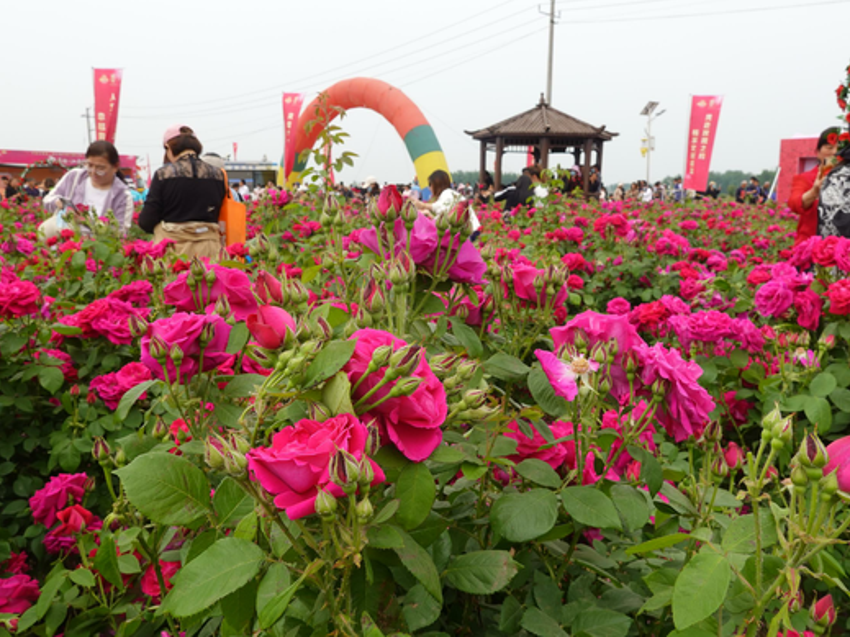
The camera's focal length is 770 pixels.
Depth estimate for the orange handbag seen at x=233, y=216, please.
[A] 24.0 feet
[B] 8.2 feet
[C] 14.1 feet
C
